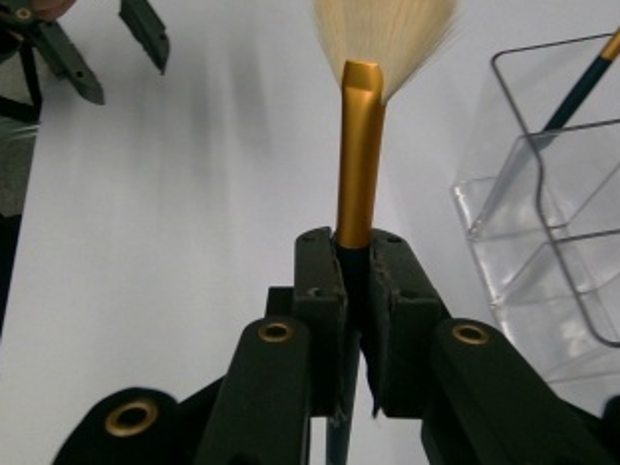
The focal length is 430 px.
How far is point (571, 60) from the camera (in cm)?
19.8
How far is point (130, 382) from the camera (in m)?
0.240
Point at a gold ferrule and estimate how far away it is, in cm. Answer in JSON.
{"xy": [364, 106], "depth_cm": 8.0}
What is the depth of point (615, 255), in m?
0.188
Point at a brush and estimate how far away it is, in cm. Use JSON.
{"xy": [384, 28], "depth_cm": 7.8}
